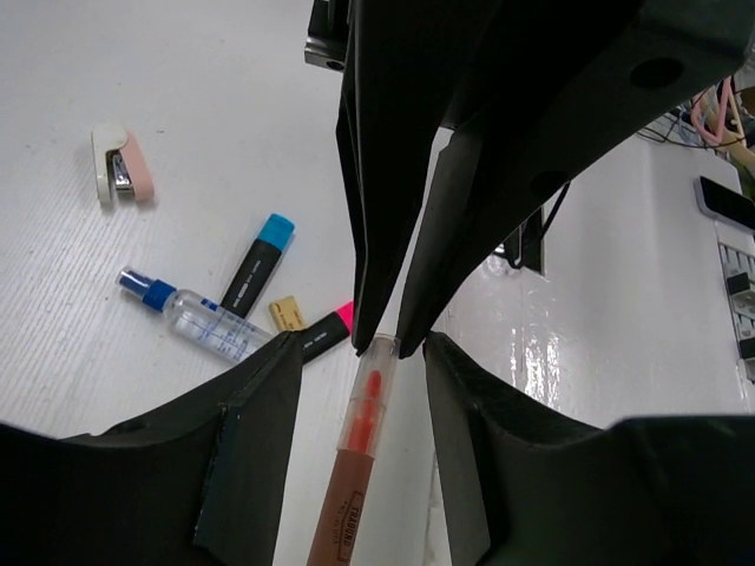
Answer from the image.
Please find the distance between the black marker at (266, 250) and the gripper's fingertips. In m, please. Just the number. 0.285
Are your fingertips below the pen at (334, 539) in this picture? no
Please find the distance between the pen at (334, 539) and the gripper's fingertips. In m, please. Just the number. 0.058
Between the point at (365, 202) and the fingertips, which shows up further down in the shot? the fingertips
